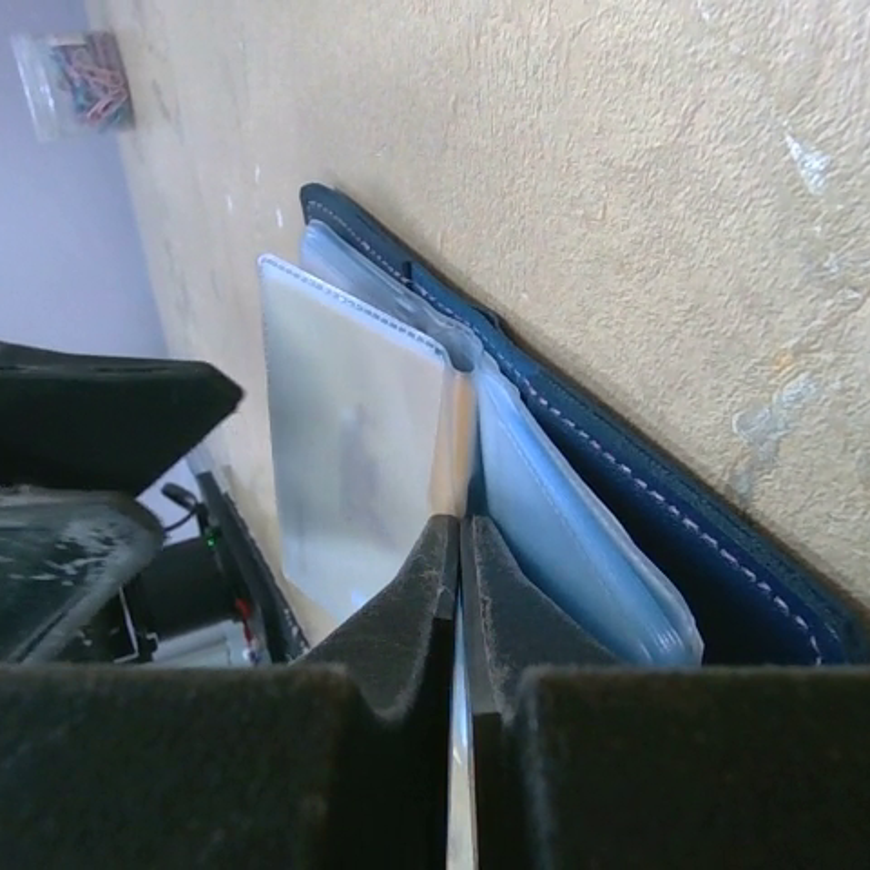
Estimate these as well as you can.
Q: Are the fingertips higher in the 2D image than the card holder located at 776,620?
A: Yes.
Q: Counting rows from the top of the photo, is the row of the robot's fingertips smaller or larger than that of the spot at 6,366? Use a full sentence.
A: The row number is larger for the robot's fingertips.
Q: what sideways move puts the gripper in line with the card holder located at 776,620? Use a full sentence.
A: The lateral offset of the card holder located at 776,620 from the gripper fingertips is 3.5 cm right.
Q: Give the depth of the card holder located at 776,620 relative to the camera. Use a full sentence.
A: The estimated depth of the card holder located at 776,620 from the camera is 8.4 cm.
